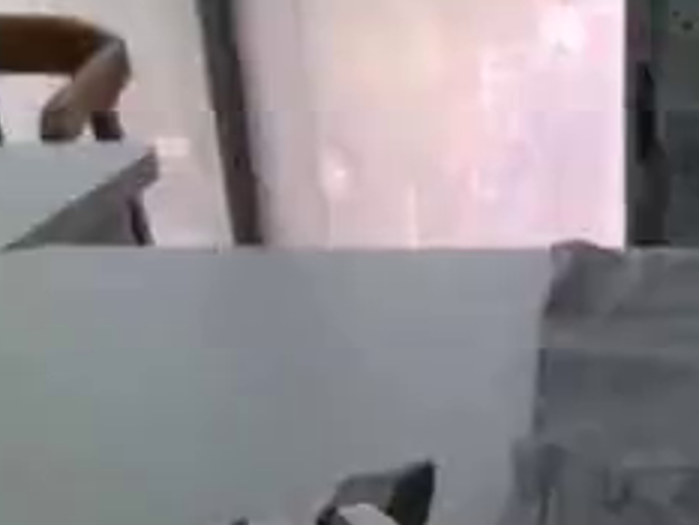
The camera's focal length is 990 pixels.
Any idea how far point <430, 196> is from point <175, 397>? In cm, please.
Answer:
136 cm
depth check: point <430, 196> beyond point <481, 349>?
Answer:
yes
What's the distance to point <160, 64> from the camera position? In cm, please.
Answer:
184 cm
